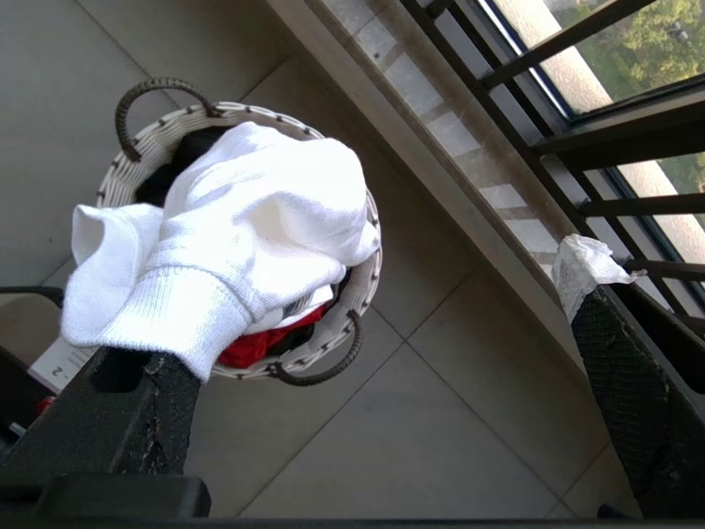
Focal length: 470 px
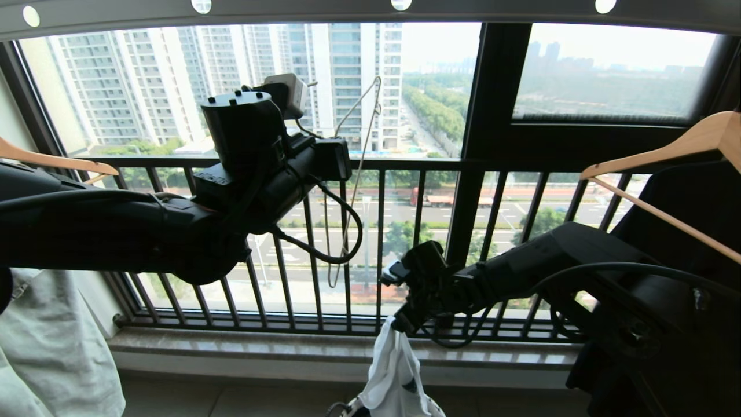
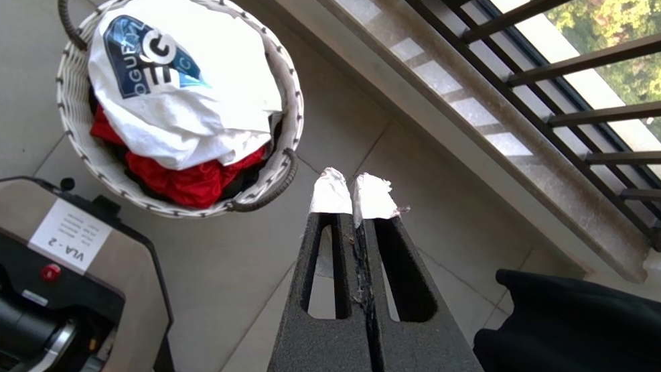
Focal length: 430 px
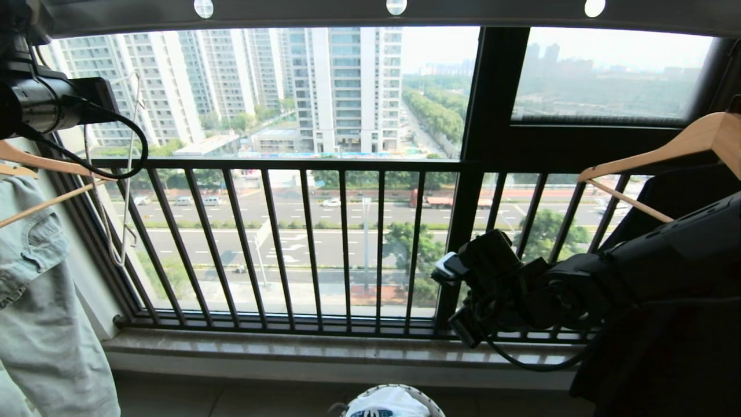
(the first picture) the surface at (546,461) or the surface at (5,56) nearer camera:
the surface at (5,56)
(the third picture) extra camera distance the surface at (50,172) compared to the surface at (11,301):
0.26 m
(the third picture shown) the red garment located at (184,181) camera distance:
0.74 m
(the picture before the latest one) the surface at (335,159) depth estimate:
1.27 m
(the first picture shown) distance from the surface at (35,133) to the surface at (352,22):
0.75 m
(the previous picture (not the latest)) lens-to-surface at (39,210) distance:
0.79 m
